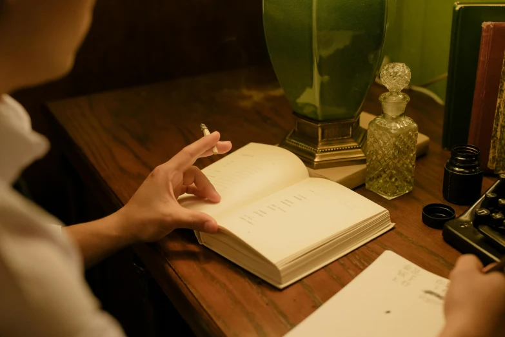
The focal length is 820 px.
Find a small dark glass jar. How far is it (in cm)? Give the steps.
Pixel: (463, 175)
Edge pixels: (460, 204), (465, 144)
Size in the image = √((465 − 460)² + (204 − 144)²) = 60 px
Physical size ≈ 6.7 cm
Distance = focal length × physical size ÷ size in the image = 820 × 6.7 ÷ 60 = 91.6 cm
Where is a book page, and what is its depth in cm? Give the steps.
Pixel: (299, 218)
Edge pixels: (229, 231), (383, 208)
Size in the image = √((383 − 229)² + (231 − 208)²) = 156 px
Physical size ≈ 16.2 cm
Distance = focal length × physical size ÷ size in the image = 820 × 16.2 ÷ 156 = 85.2 cm
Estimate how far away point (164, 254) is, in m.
0.856
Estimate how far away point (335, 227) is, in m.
0.837
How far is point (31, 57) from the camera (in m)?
0.670
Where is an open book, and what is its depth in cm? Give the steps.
Pixel: (283, 214)
Edge pixels: (180, 197), (387, 230)
Size in the image = √((387 − 180)² + (230 − 197)²) = 210 px
Physical size ≈ 22.1 cm
Distance = focal length × physical size ÷ size in the image = 820 × 22.1 ÷ 210 = 86.3 cm
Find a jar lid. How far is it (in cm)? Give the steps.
Pixel: (437, 215)
Edge pixels: (422, 217), (455, 212)
Size in the image = √((455 − 422)² + (217 − 212)²) = 33 px
Physical size ≈ 3.6 cm
Distance = focal length × physical size ÷ size in the image = 820 × 3.6 ÷ 33 = 89.5 cm
